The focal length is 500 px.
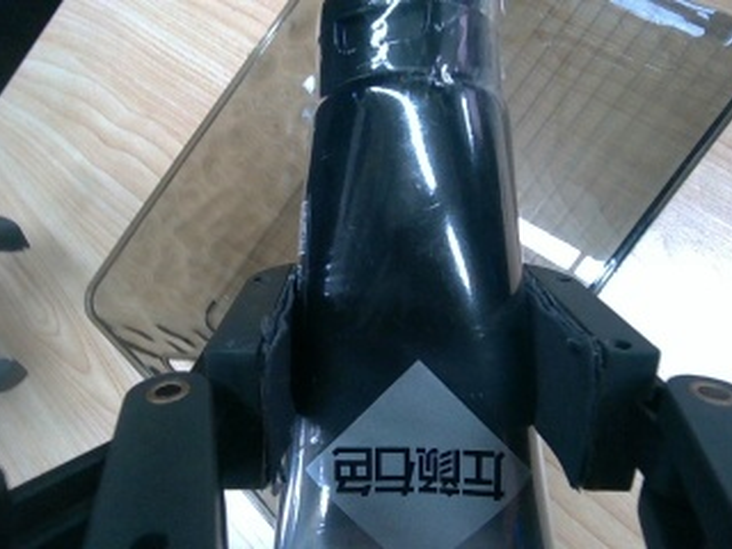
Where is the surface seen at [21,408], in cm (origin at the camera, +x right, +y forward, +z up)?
(-21.4, 30.7, -8.3)

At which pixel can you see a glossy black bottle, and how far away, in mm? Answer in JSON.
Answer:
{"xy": [408, 229], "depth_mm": 84}

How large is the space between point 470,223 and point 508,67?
18.3cm

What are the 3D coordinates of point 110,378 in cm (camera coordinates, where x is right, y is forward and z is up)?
(-14.8, 28.7, -6.0)

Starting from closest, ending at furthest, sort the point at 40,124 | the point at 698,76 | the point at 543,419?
1. the point at 543,419
2. the point at 698,76
3. the point at 40,124

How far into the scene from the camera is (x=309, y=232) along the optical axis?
3.52 inches

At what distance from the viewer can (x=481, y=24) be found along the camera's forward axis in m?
0.092

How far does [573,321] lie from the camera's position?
78mm

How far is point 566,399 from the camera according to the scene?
77 mm

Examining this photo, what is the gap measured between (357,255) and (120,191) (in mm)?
275

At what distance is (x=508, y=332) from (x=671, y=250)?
0.154 metres

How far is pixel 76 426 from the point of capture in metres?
0.289

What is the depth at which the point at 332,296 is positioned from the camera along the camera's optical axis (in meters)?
0.085

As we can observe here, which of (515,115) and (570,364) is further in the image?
(515,115)

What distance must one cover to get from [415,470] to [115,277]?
6.84 inches

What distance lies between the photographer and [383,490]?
0.076 meters

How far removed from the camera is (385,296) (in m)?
0.083

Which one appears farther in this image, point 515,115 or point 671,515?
point 515,115
